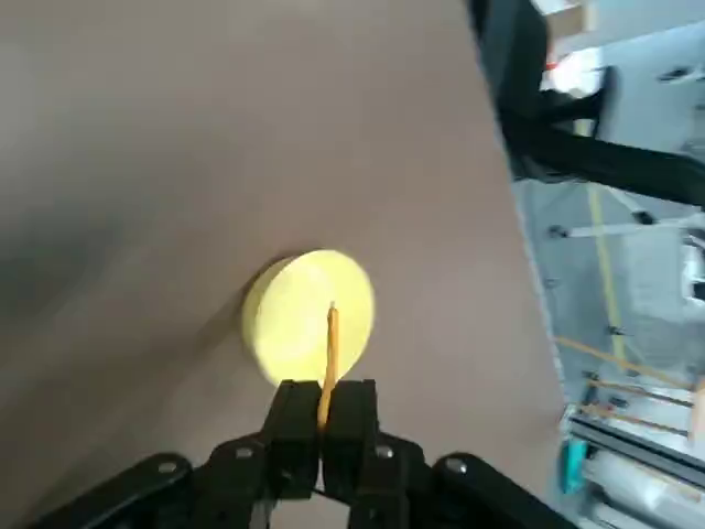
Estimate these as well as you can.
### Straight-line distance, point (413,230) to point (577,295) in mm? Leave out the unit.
2480

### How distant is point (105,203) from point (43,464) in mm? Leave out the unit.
173

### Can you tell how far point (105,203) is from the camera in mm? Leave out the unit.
276

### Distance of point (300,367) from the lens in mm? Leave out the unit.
374

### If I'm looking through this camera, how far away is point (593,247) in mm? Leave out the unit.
2626

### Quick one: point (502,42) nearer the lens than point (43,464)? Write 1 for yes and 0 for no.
0

